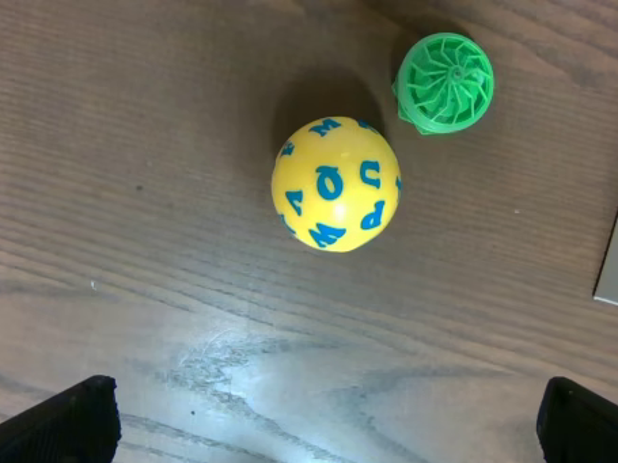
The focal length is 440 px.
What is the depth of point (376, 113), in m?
0.26
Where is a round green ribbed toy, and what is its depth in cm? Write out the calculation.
Pixel: (444, 82)
Edges: (395, 94), (492, 71)
Apparent span = sqrt((492 - 395)^2 + (94 - 71)^2) = 100 px
Real span ≈ 5.2 cm
Distance from the camera = focal length * real span / apparent span = 440 * 5.2 / 100 = 22.9 cm
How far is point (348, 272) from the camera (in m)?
0.26
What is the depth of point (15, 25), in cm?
23.8
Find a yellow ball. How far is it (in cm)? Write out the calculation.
Pixel: (336, 181)
Edges: (299, 129), (371, 238)
Apparent span = sqrt((371 - 299)^2 + (238 - 129)^2) = 131 px
Real span ≈ 6.1 cm
Distance from the camera = focal length * real span / apparent span = 440 * 6.1 / 131 = 20.5 cm
